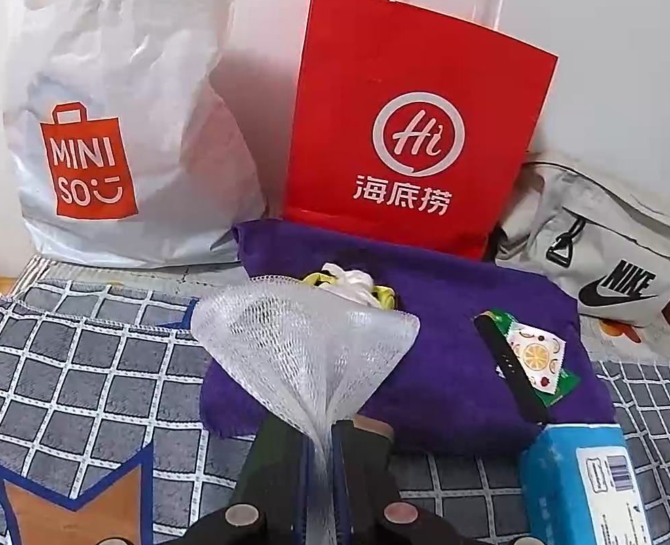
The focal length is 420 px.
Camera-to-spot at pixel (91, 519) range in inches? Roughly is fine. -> 8 in
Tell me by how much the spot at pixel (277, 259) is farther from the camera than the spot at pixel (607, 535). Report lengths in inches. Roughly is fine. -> 8 in
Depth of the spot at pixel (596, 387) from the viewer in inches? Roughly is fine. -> 13 in
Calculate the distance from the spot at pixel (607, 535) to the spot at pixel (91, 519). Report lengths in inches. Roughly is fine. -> 14 in
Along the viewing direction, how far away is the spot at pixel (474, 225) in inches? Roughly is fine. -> 17 in
